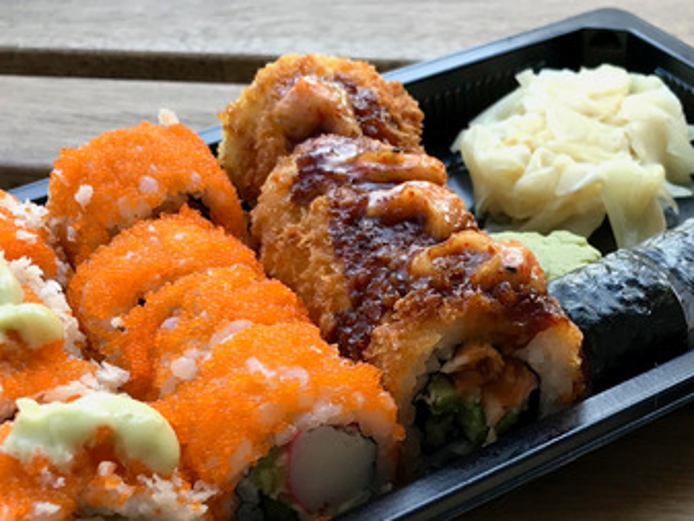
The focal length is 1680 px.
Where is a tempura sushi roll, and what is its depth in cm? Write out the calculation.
Pixel: (417, 293)
Edges: (285, 161), (536, 412)
Size in the image = √((536 − 285)² + (412 − 161)²) = 355 px
Physical size ≈ 6.7 cm
Distance from the camera = focal length × physical size ÷ size in the image = 1680 × 6.7 ÷ 355 = 31.7 cm
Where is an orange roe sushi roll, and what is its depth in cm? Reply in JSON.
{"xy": [75, 515], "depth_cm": 27.4}
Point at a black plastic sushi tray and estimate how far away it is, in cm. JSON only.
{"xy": [419, 505], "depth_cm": 29.5}
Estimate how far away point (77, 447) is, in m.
0.275
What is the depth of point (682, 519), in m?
0.326
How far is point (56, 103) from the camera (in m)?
0.462
